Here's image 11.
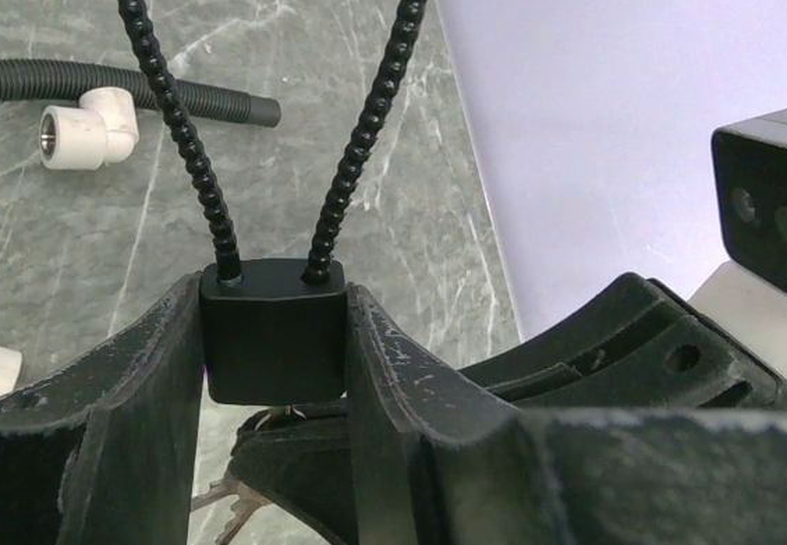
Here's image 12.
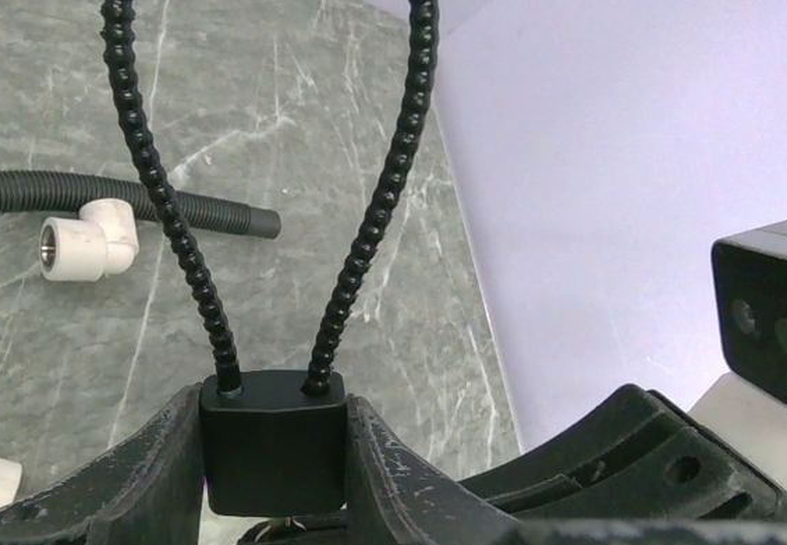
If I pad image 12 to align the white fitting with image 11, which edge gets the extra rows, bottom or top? bottom
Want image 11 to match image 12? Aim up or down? up
